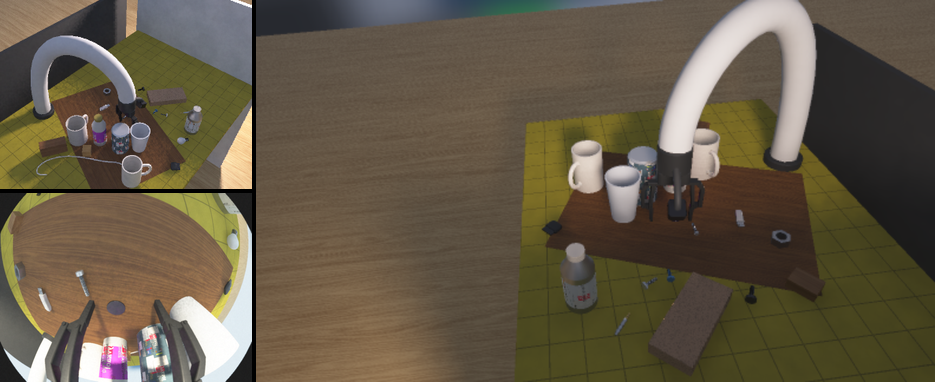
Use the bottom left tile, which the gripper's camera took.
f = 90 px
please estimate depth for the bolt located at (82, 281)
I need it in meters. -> 0.087m
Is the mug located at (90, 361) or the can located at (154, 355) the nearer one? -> The can
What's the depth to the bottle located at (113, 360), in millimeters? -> 107mm
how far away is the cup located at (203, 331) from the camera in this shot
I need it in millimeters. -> 52mm
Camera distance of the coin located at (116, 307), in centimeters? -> 11.1cm
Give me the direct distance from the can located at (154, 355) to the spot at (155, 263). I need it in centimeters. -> 11.6cm
